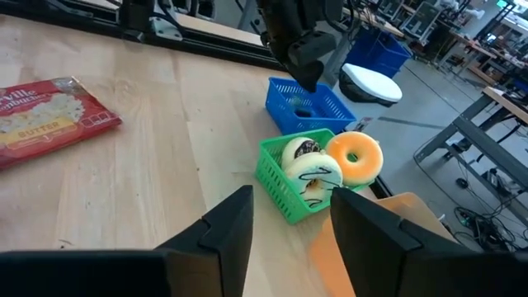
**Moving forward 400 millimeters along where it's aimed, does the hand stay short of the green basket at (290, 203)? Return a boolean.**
False

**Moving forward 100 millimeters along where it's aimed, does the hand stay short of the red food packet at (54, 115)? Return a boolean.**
True

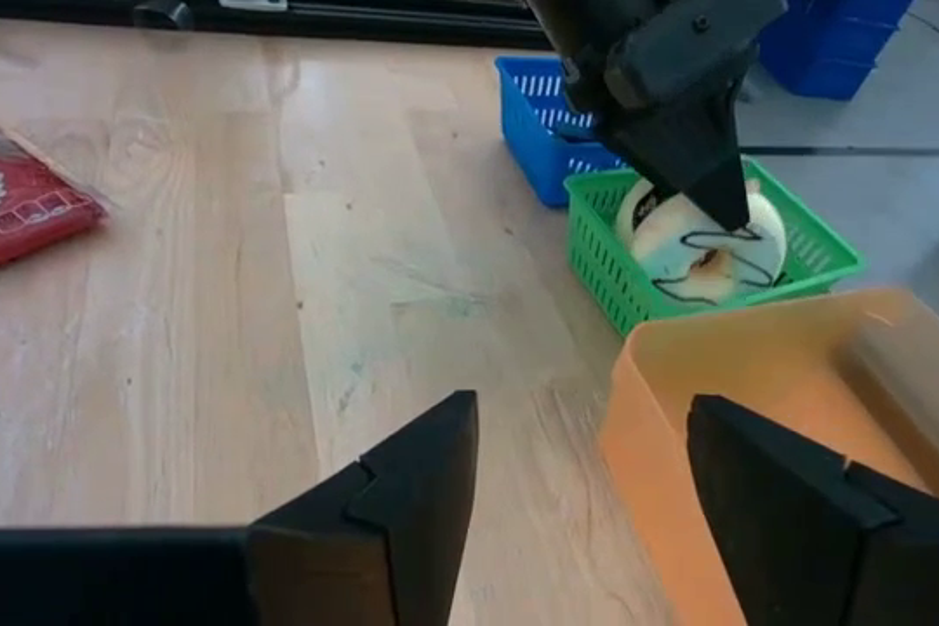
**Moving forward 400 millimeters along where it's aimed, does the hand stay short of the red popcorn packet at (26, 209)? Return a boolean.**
False

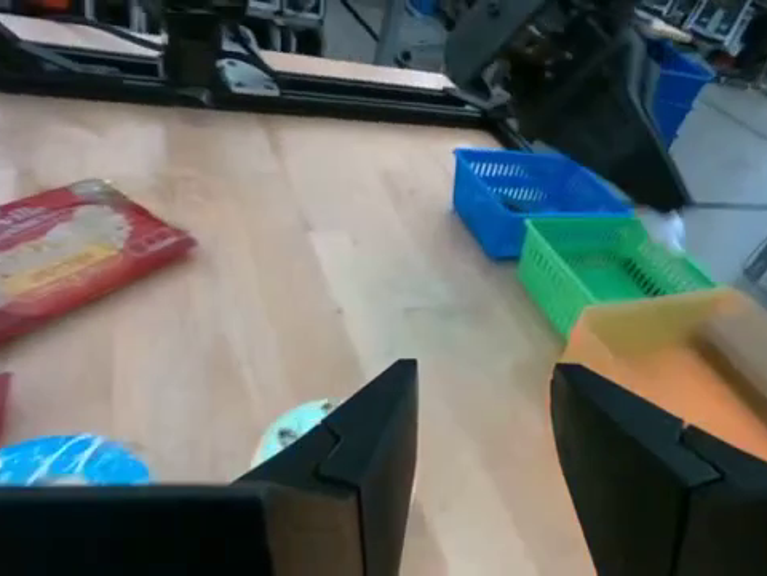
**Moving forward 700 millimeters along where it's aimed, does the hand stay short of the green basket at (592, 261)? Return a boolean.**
False

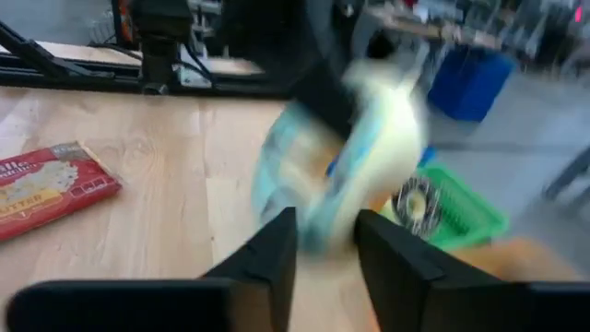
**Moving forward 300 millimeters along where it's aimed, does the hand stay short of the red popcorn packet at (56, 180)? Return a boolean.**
False

